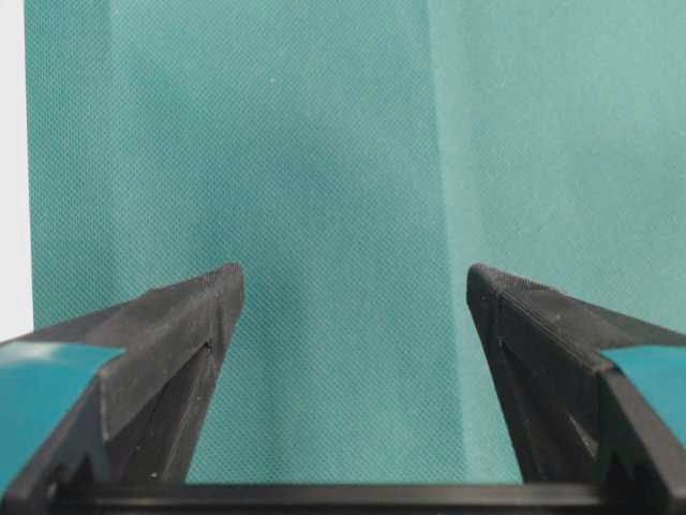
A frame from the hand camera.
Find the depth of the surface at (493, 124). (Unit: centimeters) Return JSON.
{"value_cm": 23.8}
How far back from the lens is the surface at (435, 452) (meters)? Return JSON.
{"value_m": 0.220}
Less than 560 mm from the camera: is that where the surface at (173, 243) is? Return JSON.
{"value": true}
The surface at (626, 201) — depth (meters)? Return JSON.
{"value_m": 0.236}
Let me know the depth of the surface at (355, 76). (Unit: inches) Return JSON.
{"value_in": 9.3}
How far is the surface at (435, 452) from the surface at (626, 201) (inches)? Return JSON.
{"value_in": 4.2}
